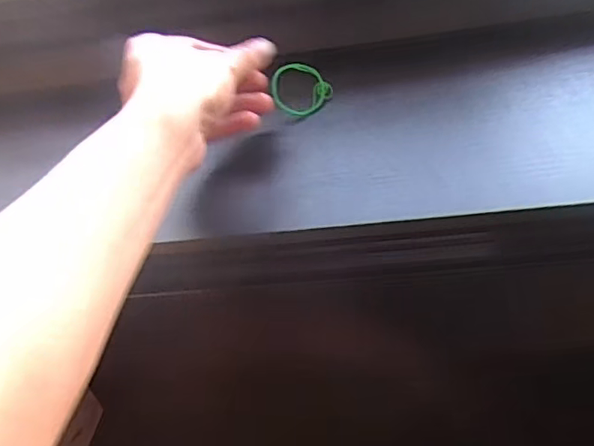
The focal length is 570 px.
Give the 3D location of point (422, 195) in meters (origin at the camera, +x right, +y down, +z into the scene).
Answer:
(0.078, -0.017, 0.352)

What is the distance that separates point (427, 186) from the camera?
357 millimetres

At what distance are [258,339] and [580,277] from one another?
0.680 metres

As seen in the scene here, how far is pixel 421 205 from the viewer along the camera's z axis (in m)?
0.347

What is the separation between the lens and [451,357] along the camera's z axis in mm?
1096

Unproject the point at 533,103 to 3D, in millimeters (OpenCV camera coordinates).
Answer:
(164, -82, 392)

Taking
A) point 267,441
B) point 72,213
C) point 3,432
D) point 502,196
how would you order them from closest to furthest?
point 3,432
point 72,213
point 502,196
point 267,441

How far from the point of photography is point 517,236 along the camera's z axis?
3.499 ft

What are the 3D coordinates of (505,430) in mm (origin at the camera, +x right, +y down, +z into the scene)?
(381, 378, 1031)

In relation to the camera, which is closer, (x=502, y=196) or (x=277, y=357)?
(x=502, y=196)

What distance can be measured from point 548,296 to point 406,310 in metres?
0.268

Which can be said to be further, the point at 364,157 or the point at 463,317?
the point at 463,317

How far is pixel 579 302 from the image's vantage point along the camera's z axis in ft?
3.406

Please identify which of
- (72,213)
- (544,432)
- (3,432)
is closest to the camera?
(3,432)

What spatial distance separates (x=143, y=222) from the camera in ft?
0.869

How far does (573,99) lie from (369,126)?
0.140 m

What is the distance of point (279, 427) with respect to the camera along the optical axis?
4.162ft

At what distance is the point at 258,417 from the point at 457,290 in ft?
1.772

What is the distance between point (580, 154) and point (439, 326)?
31.83 inches

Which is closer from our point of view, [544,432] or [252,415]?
[544,432]

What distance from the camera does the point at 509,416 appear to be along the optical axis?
1.041 metres

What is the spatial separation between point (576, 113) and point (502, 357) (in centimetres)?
76.9

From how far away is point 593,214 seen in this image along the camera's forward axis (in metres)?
1.036
